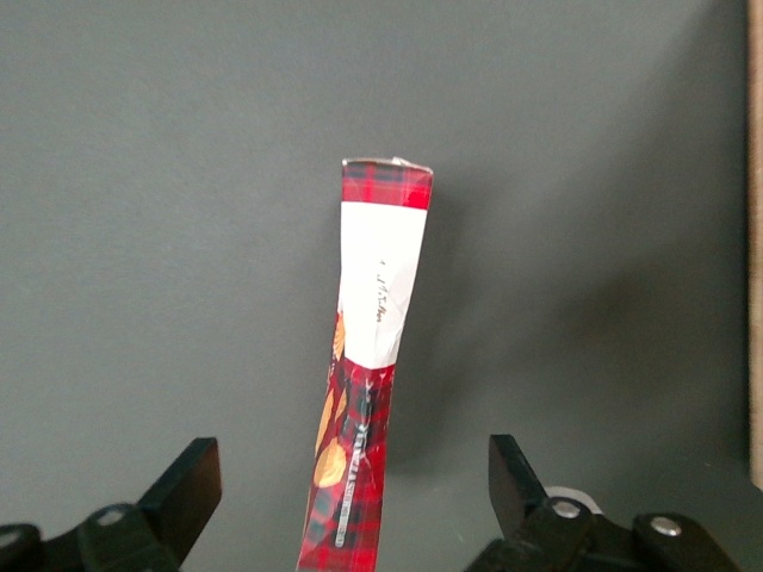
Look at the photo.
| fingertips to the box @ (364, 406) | 0.047 m |
